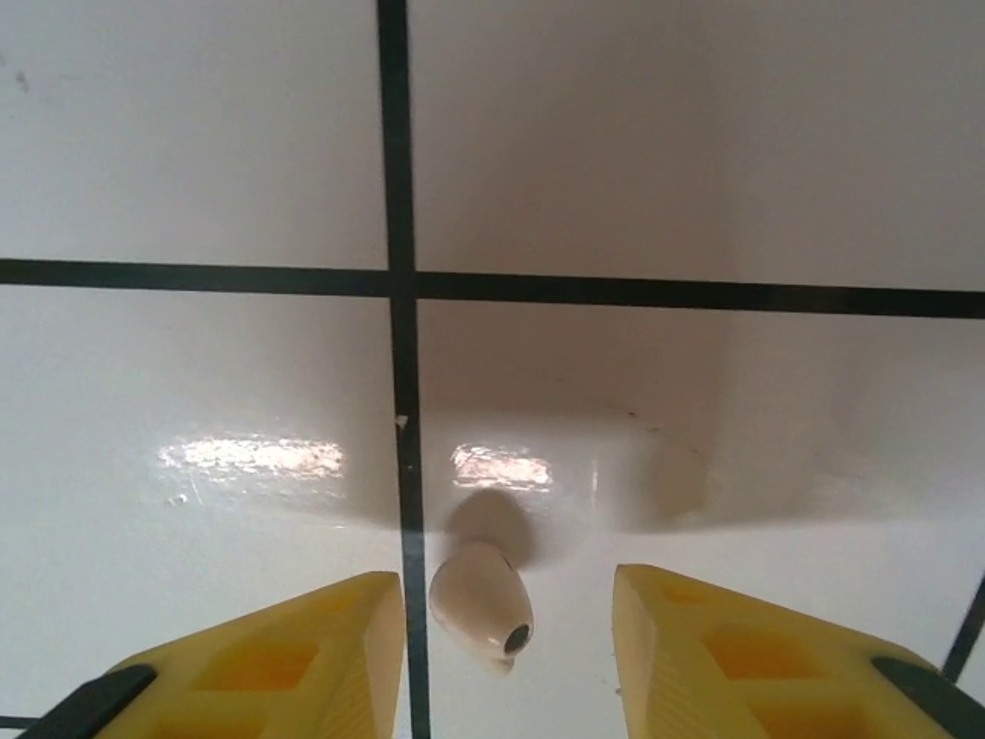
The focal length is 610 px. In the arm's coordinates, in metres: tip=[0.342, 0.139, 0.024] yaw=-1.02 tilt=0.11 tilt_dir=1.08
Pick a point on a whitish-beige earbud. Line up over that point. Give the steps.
Whitish-beige earbud: pixel (480, 605)
Going straight down, the gripper lands at: (506, 589)
Offset right in the image ≈ -0.004 m
Offset up in the image ≈ -0.003 m
Image right, in the arm's axes = (cos(yaw), sin(yaw)) = (cos(-1.02), sin(-1.02)) = (0.523, -0.852)
Image up, in the arm's axes = (-sin(yaw), cos(yaw)) = (0.852, 0.523)
Move = offset right × image right + offset up × image up = -0.004 × (0.523, -0.852) + (-0.003) × (0.852, 0.523) = (-0.005, 0.002) m
Target = tip + move = (0.342, 0.139) + (-0.005, 0.002) = (0.337, 0.141) m
Length of the move = √((-0.005)² + 0.002²) = 0.005 m
Already lined up (within 0.02 m)? 0.005 < 0.02, so yes
